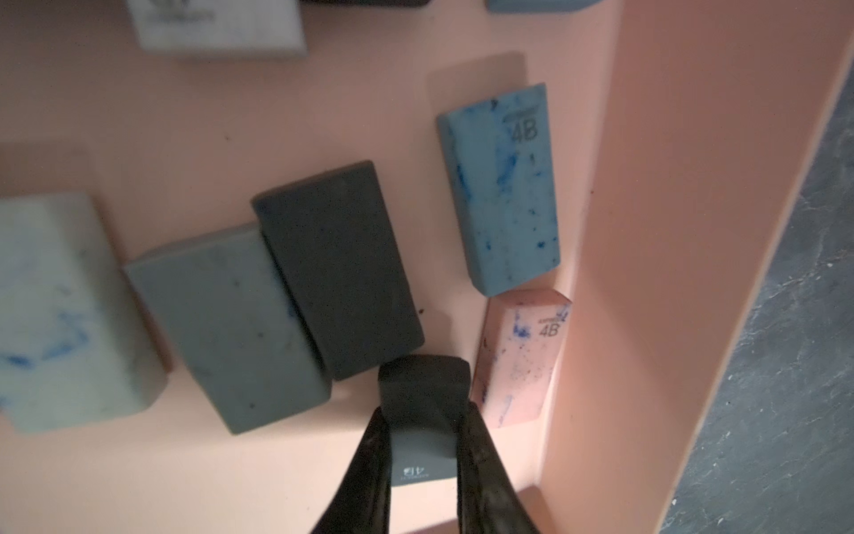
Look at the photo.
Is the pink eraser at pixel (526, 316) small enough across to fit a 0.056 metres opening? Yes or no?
Yes
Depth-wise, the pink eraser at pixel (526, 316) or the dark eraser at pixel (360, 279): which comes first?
dark eraser
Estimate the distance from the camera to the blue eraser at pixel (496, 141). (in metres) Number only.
0.064
